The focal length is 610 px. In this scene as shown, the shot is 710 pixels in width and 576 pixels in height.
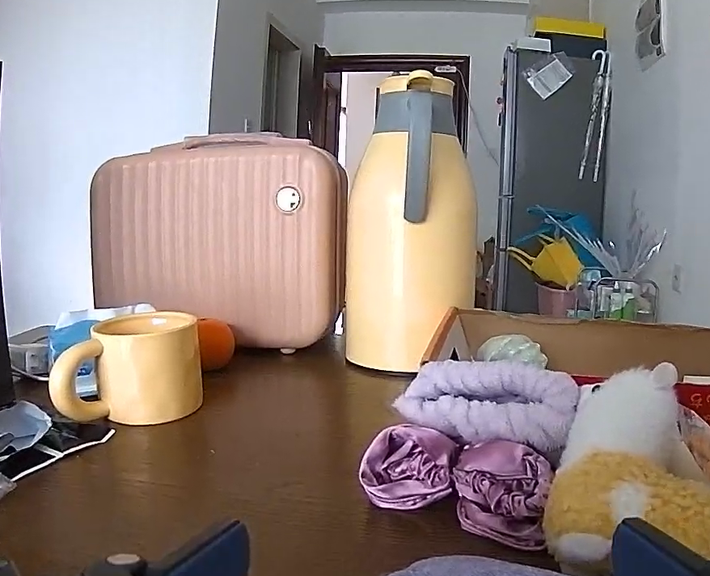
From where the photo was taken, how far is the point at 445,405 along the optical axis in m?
0.334

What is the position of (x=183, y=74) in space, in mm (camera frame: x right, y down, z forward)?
(-881, -1089, 2849)

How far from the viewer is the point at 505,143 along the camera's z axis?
124.34 inches

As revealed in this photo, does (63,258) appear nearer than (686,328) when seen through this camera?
No

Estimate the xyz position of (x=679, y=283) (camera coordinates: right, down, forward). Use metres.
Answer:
(1.096, -0.043, 1.854)

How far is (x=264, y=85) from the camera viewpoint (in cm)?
367.0

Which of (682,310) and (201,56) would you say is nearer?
(682,310)

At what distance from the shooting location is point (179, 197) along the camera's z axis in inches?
26.35

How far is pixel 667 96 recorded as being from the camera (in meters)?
2.014

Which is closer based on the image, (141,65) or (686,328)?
(686,328)

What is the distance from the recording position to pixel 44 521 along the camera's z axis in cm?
31.4

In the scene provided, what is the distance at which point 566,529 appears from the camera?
0.239 meters

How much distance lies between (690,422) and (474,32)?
4921 mm

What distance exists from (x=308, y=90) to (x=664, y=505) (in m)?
4.566

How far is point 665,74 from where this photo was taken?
2.037 m

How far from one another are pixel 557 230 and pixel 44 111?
283.5cm

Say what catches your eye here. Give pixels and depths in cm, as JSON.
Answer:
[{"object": "yellow mug", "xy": [138, 369], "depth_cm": 46.8}, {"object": "pink case", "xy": [215, 240], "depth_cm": 67.2}, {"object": "yellow thermos jug", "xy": [409, 232], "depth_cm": 59.6}, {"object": "folded lilac towel", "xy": [490, 397], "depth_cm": 33.3}, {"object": "yellow-and-white plush", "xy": [640, 474], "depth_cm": 24.2}]

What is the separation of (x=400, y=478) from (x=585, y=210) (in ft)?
10.004
